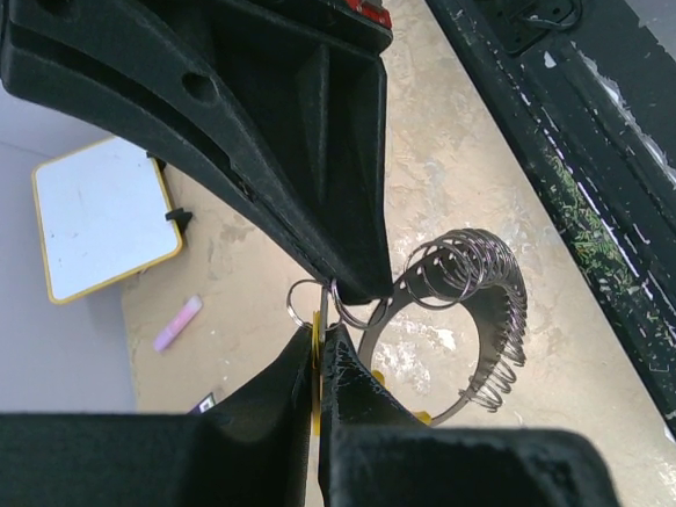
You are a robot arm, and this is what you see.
Prompt: quick q: the point at <531, 231> under 30 cm from the cam? Return a boolean.
Response: False

Prompt: Depth reading at the point at <465, 140>, in centimetres?
Response: About 47.9 cm

Prompt: Please tell me the depth of the point at <530, 404> as seen from the camera. Give it in centimetres.
Response: About 39.9 cm

Prompt: What's the camera's distance to the point at <644, 382>, in centimetres?
Response: About 35.5 cm

Prompt: how far apart the point at <530, 404> and the point at <370, 187>
Give it in centimetres.
Response: About 33.8 cm

Prompt: Now find how far the point at <151, 195> is from the point at <412, 253>. Give it in centimetres.
Response: About 48.0 cm

